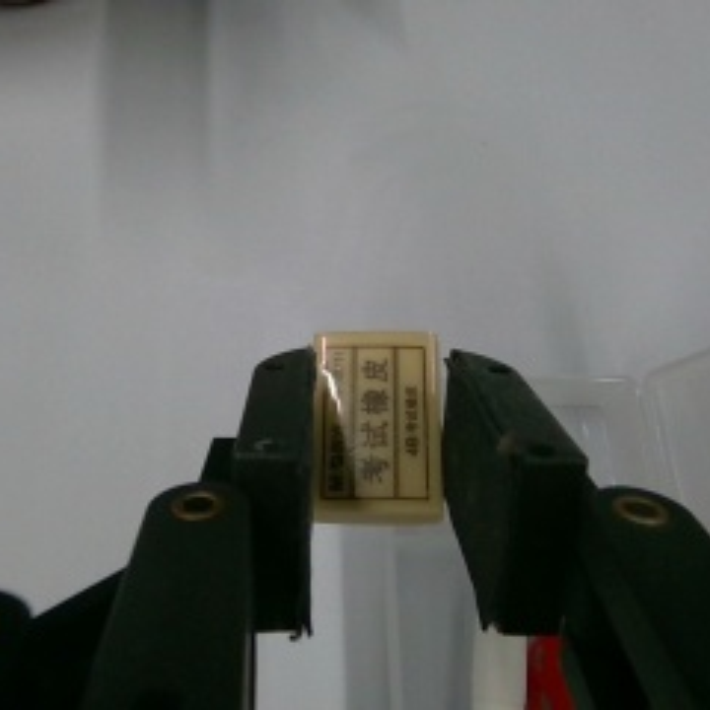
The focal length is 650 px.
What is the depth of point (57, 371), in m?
0.199
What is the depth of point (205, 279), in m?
0.211
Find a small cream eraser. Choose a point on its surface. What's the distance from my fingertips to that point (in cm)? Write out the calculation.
Where the fingertips would meet: at (366, 392), depth ≈ 11.2 cm
Small cream eraser: at (374, 415), depth ≈ 8.9 cm
Forward = object depth - fingertip depth = 8.9 - 11.2 = -2.3 cm
Right of the fingertips ≈ -0.1 cm
Down from the fingertips ≈ 0.2 cm
Distance = sqrt(forward^2 + right^2 + down^2) = sqrt((-2.3)^2 + (-0.1)^2 + 0.2^2) = 2.3 cm
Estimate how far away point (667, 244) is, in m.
0.216
